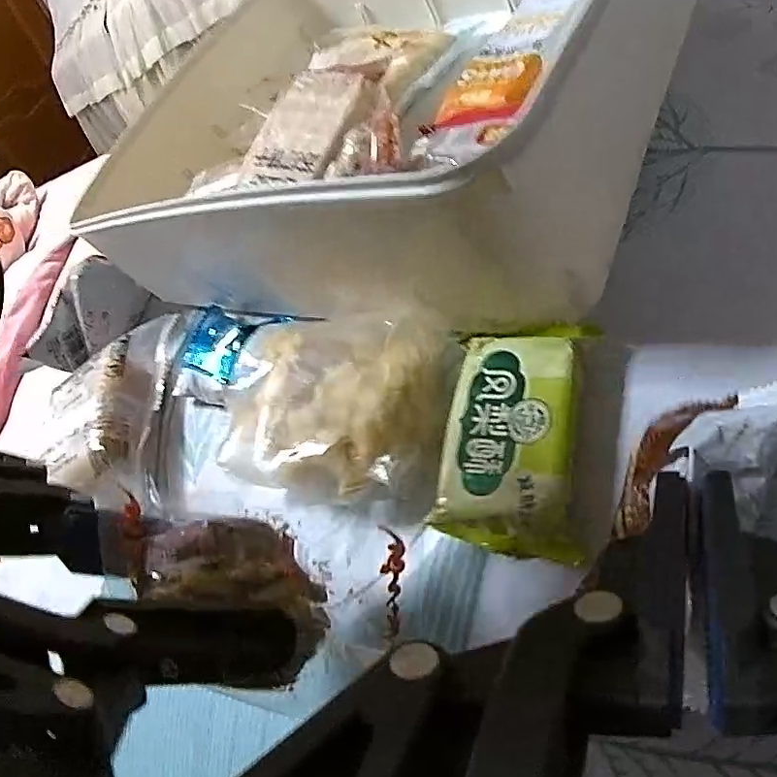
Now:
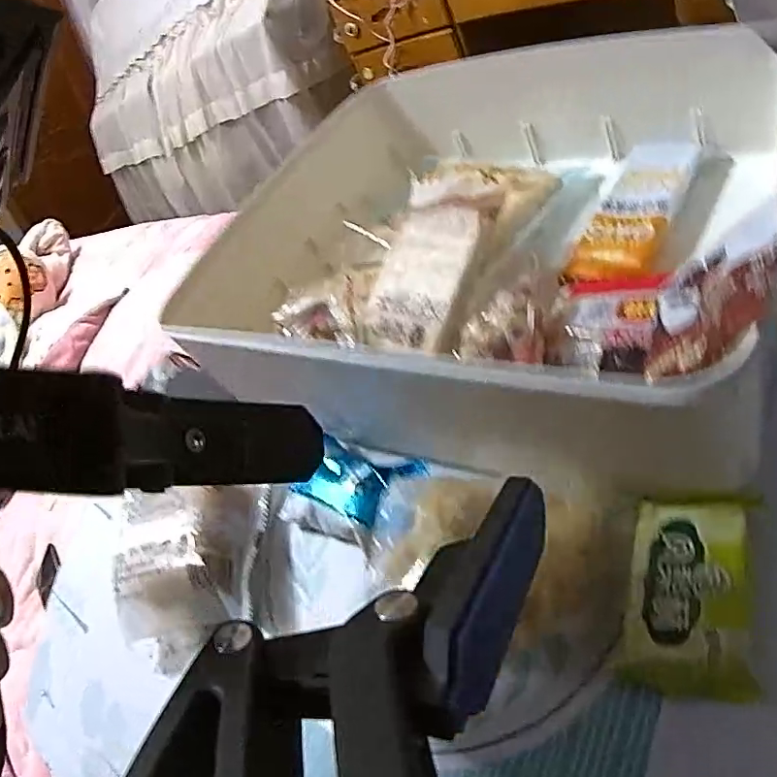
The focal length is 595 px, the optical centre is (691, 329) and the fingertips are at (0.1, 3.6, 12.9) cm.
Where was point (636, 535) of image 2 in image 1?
[462, 372]
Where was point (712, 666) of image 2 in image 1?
[525, 519]
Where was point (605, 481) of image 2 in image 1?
[432, 312]
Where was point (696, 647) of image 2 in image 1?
[508, 496]
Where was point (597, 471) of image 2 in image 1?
[417, 299]
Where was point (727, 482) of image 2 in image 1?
[554, 310]
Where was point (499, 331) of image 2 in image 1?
[344, 165]
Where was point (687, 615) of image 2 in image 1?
[501, 458]
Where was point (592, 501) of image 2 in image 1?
[418, 334]
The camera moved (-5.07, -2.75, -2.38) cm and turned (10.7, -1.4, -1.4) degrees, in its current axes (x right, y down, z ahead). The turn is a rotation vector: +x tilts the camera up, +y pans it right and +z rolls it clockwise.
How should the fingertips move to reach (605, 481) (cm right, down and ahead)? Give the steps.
In image 1: (432, 312)
Lens distortion: too large to triangulate
Depth ~ 20.7 cm
Right of the camera ~ -3.1 cm
Down from the camera ~ 5.4 cm
Offset = (right, down, depth) - fingertips = (-3.1, 5.4, 20.7) - (0.1, 3.6, 12.9) = (-3.2, 1.8, 7.8) cm
Between the fingers? no
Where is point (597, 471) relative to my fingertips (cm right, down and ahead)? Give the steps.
In image 1: (417, 299)
Lens distortion: too large to triangulate
Depth ~ 20.2 cm
Right of the camera ~ -3.3 cm
Down from the camera ~ 5.0 cm
Offset = (right, down, depth) - fingertips = (-3.3, 5.0, 20.2) - (0.1, 3.6, 12.9) = (-3.4, 1.4, 7.3) cm
Between the fingers? no
